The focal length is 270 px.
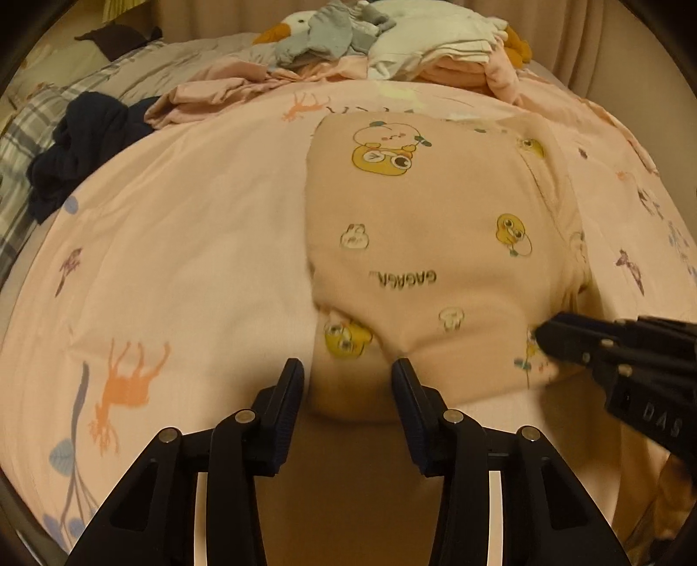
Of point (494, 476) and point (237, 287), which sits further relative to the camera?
point (237, 287)

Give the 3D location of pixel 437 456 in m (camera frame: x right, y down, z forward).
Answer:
(0.026, 0.046, 0.065)

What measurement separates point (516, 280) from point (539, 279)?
20 millimetres

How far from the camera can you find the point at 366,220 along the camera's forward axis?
0.123m

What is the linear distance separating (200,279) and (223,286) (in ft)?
0.064

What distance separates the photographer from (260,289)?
0.468 ft

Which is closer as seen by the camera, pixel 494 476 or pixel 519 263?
pixel 494 476

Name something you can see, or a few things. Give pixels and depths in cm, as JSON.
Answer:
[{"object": "pink bedspread", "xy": [183, 261], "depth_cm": 15.5}, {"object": "duck-print garment", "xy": [435, 243], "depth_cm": 12.2}]

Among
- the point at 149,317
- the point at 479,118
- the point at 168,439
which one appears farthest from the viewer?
the point at 479,118

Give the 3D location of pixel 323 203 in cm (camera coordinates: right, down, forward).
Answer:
(-1.2, -4.8, 12.9)

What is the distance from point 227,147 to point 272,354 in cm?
24.1

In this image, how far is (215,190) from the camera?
19.5 cm

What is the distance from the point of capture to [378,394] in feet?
0.353

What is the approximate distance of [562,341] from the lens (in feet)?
0.336

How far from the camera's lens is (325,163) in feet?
0.452

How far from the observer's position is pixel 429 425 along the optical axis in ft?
0.243

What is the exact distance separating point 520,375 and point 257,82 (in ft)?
1.812

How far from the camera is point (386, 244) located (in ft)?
0.396
